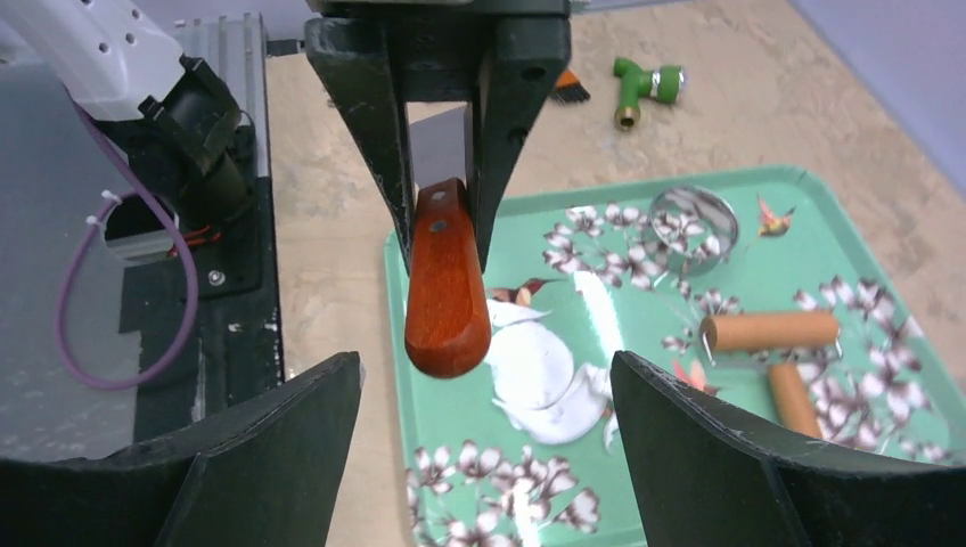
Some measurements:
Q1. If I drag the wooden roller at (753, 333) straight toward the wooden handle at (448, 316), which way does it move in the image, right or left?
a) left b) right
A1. a

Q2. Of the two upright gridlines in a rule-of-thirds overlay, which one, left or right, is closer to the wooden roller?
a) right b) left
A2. a

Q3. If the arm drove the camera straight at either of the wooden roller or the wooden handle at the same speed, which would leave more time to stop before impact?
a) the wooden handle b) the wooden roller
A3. b

